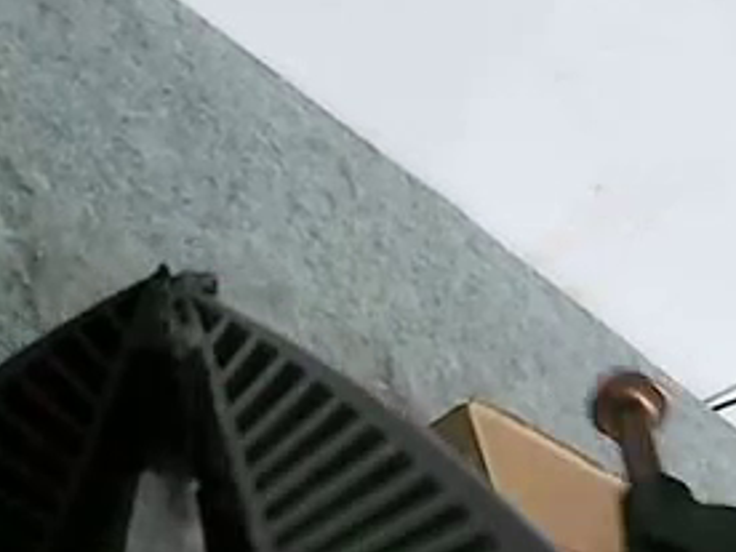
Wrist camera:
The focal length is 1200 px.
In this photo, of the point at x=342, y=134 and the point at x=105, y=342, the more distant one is the point at x=342, y=134.
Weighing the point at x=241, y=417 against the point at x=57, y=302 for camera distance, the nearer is the point at x=241, y=417.
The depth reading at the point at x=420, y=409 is 17.6 inches.
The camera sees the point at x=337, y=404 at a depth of 4.4 inches.
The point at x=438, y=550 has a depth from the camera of 3.6 inches.
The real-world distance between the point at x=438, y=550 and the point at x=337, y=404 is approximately 0.9 inches.
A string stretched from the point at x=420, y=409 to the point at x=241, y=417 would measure 13.3 inches.
